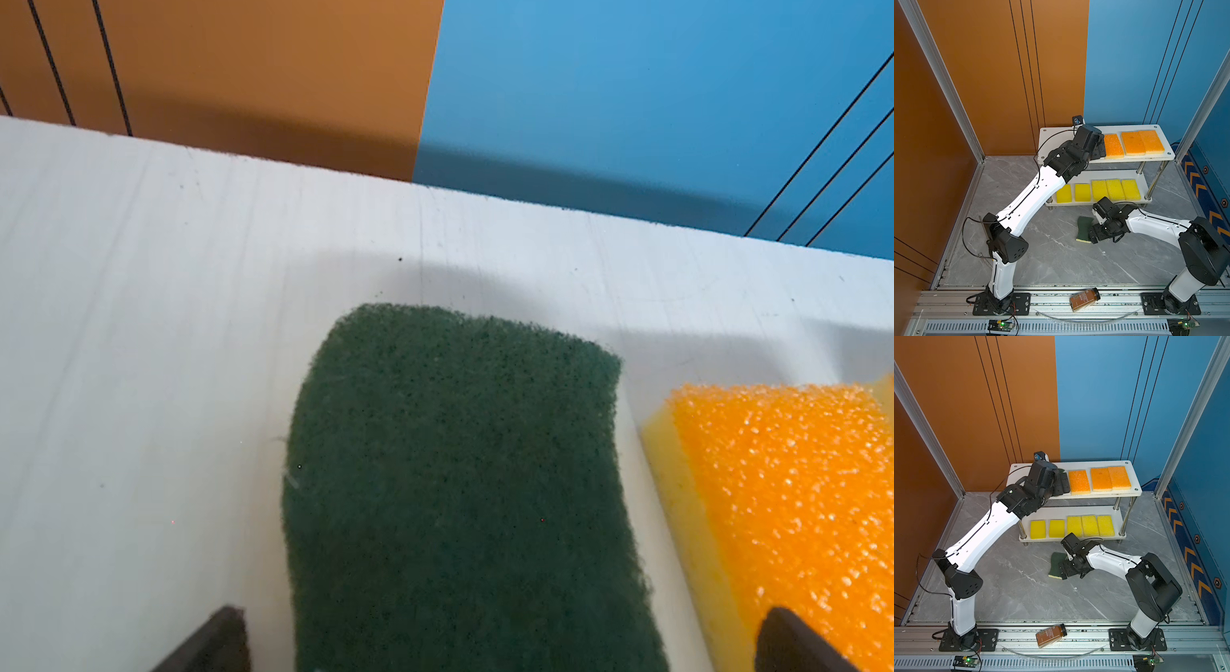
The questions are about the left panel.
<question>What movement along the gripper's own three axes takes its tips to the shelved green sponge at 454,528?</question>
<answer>Travel 0.8 cm left, 1.5 cm up and 1.1 cm forward.</answer>
